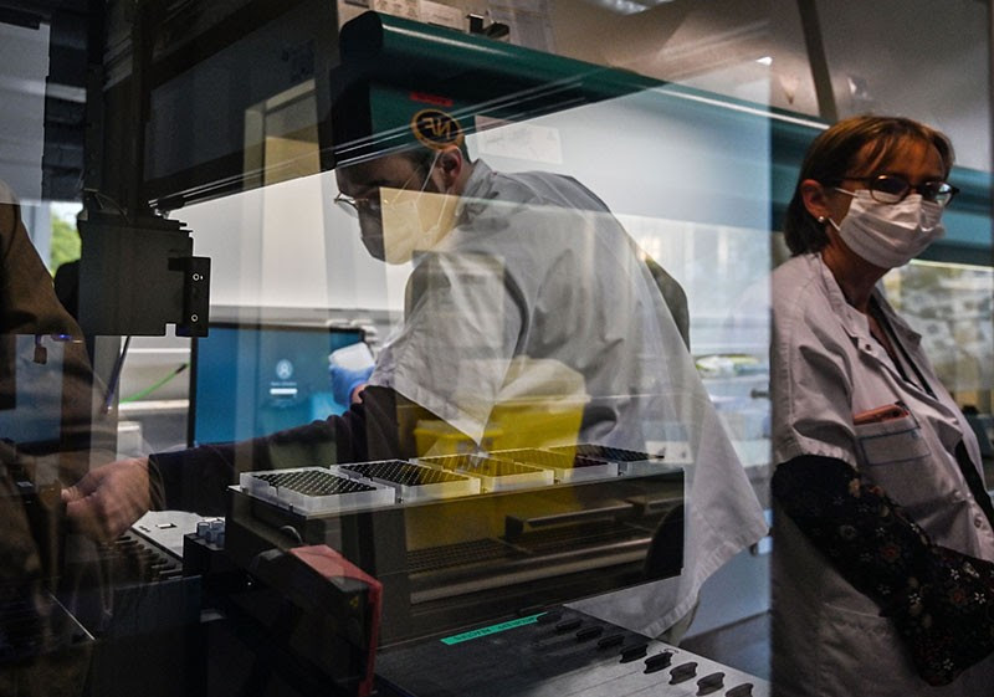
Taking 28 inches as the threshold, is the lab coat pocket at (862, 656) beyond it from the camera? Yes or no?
Yes.
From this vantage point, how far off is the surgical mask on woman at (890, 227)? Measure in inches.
Approx. 61.4 inches.
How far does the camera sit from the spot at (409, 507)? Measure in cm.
Approx. 99.9 centimetres.
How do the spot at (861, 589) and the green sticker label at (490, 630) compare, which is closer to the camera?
The green sticker label at (490, 630).
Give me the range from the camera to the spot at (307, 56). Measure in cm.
Approx. 118.1 centimetres.
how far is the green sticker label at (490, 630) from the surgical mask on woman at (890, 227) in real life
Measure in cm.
Approx. 87.2 centimetres.
